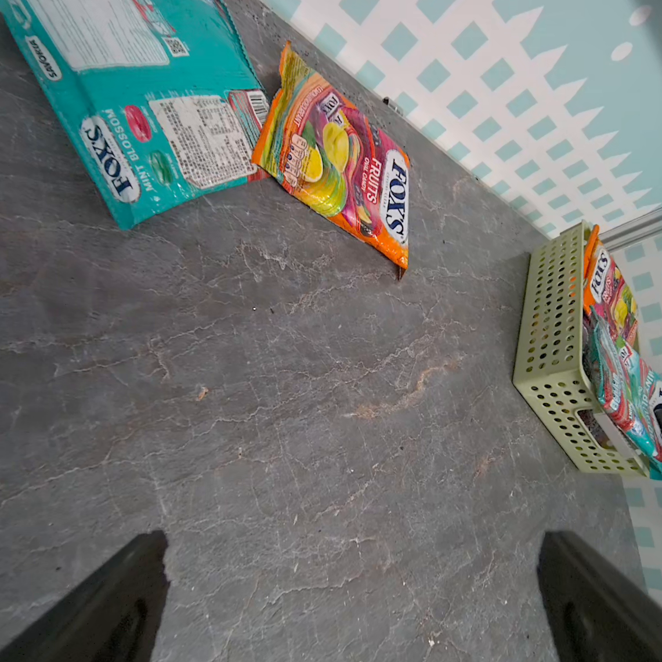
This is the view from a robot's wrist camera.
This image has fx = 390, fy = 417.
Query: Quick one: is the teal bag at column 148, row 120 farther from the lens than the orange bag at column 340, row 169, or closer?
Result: closer
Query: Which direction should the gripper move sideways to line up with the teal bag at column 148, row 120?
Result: left
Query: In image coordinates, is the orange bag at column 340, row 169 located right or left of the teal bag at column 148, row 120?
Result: right
